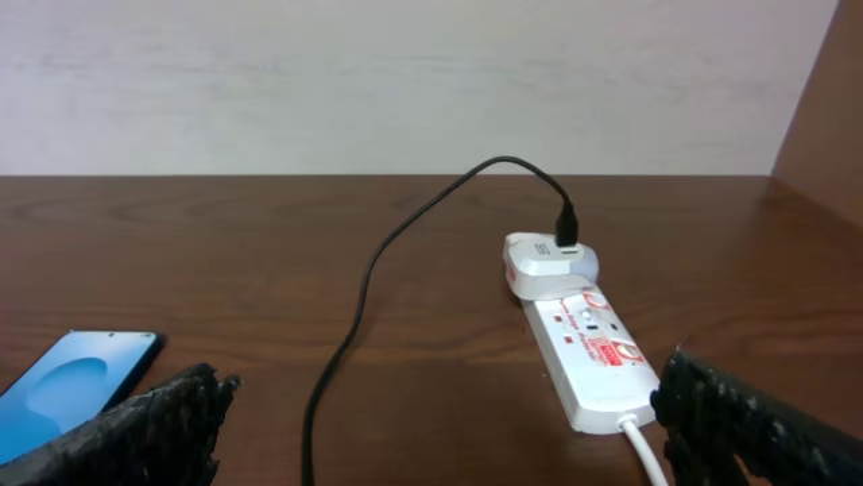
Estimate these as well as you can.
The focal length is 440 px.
What's the along-axis gap between the gripper tips and the phone located at (85, 375), in centimetres? Digits only.
15.5

How much left-right adjustment before the fingers are lined up with the phone located at (85, 375), in centimetres? Digits only. Use signs: + is right.
-23.2

